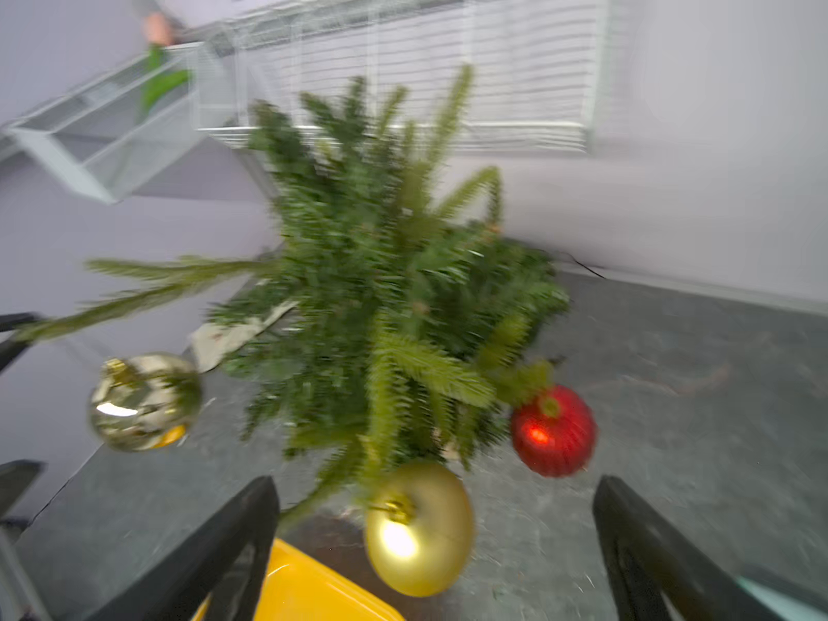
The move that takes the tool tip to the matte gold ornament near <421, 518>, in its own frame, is 0.006 m left, 0.072 m down and 0.042 m forward.
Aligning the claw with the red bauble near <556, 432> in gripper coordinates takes 0.074 m right and 0.073 m down.
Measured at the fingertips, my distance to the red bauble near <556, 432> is 0.140 m.
